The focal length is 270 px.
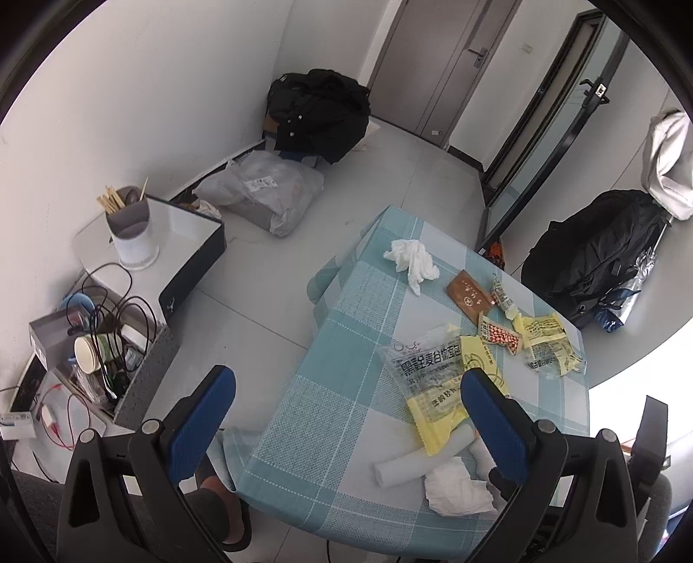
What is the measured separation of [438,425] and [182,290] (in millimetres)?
524

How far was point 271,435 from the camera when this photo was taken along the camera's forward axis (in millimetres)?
169

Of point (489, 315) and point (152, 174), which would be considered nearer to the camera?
point (489, 315)

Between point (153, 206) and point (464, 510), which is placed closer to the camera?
point (464, 510)

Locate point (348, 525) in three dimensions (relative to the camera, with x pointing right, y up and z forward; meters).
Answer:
(0.002, -0.170, 0.143)

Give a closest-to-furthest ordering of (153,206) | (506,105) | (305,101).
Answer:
(153,206)
(305,101)
(506,105)

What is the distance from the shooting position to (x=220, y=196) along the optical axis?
2.424 feet

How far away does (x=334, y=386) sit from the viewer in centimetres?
20.5

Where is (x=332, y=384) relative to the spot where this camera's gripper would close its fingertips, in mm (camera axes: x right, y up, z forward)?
(-10, -37, 76)

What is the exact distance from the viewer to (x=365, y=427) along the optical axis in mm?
194

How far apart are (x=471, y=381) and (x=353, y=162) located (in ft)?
4.757

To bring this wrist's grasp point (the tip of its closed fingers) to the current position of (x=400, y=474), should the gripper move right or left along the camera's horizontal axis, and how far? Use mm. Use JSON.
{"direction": "right", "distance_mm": 43}

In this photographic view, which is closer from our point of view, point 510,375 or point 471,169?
point 510,375

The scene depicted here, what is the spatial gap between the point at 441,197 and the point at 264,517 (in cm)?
162.7

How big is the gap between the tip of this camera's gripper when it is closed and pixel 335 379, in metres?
0.086

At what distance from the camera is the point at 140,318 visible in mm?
442

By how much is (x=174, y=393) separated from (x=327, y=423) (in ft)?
1.697

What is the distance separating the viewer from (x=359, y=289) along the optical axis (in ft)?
0.878

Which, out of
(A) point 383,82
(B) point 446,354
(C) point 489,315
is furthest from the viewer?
(A) point 383,82

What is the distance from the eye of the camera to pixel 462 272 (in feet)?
1.092

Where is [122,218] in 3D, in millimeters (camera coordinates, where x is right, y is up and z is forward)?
(-495, 170, 419)

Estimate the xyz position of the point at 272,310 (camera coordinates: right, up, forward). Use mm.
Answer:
(-198, -40, 708)

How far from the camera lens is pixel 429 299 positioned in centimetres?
29.0

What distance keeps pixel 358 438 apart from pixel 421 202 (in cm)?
131.2

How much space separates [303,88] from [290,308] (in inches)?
33.36

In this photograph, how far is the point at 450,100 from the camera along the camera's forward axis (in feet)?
5.609

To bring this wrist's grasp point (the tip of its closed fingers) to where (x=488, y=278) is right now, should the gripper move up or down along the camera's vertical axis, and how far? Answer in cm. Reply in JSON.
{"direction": "up", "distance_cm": 5.9}
